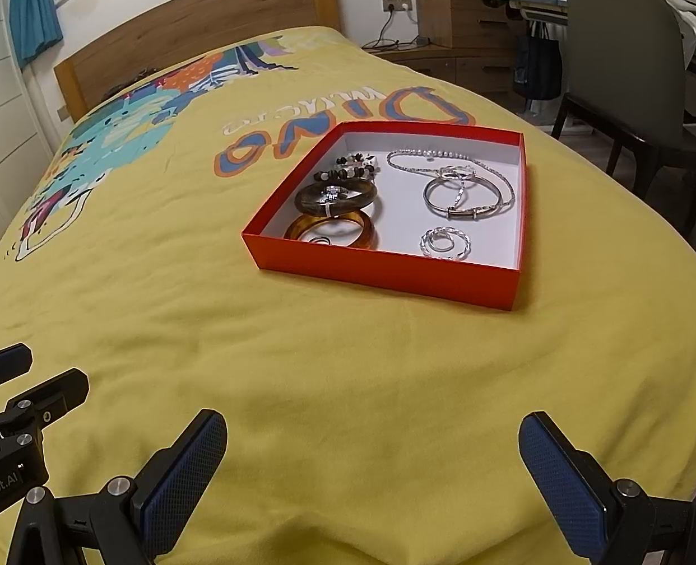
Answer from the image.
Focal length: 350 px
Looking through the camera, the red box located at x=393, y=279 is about nine inches away.
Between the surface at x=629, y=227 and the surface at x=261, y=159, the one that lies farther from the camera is the surface at x=261, y=159.
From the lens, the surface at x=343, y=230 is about eleven inches away.
